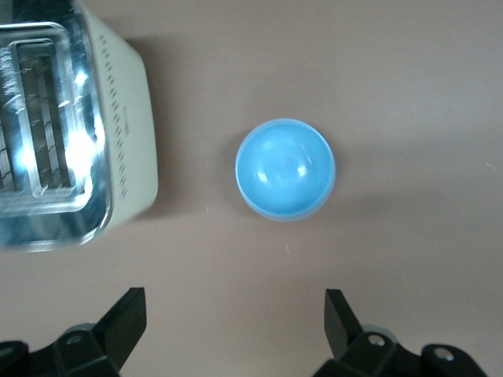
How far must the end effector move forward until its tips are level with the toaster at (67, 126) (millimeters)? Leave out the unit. 142
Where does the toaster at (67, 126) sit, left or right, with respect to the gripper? left
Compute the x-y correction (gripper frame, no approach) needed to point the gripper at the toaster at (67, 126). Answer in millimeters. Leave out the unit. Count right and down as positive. -172, -114
